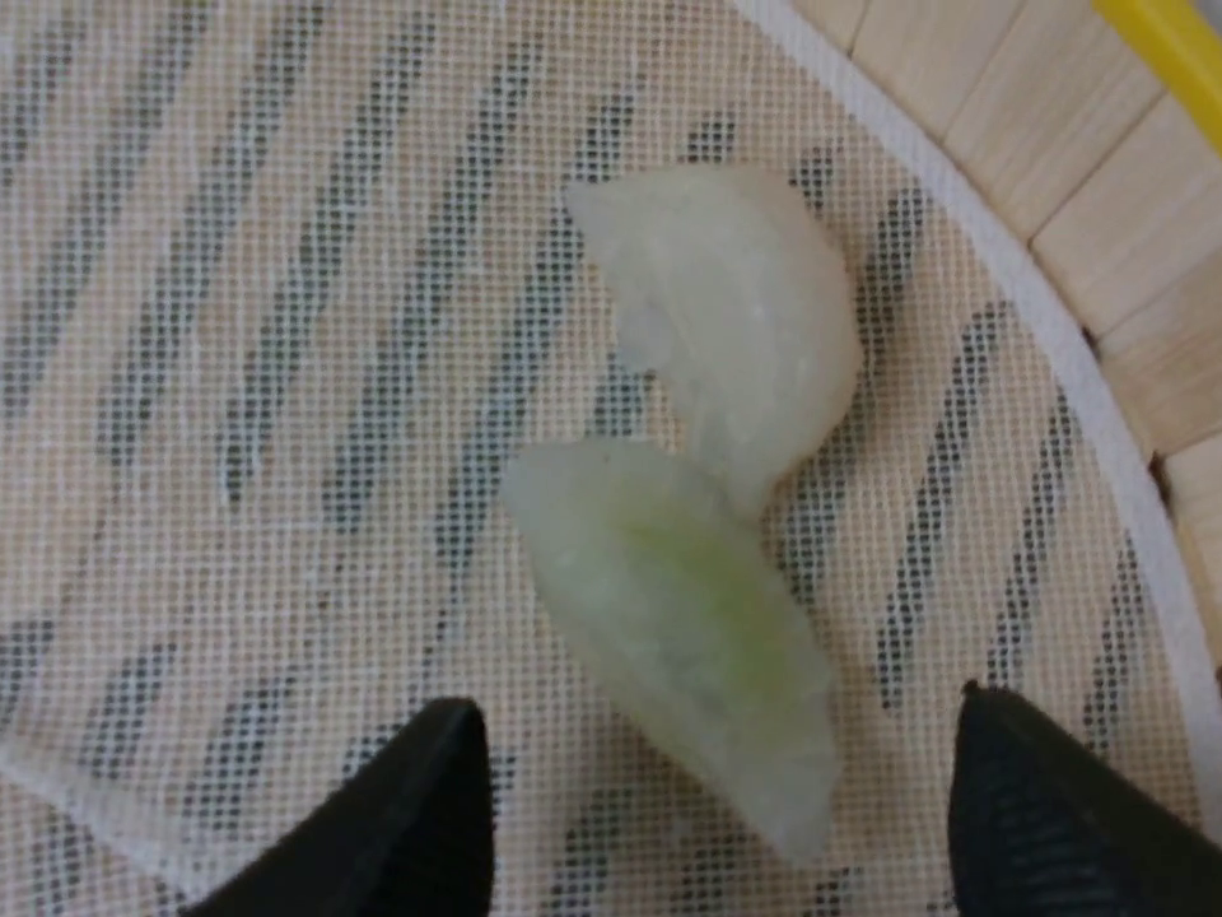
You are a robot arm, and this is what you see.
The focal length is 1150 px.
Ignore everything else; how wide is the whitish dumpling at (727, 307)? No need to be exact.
approx. 3 centimeters
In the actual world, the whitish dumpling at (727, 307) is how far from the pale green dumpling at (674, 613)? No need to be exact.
approx. 4 centimeters
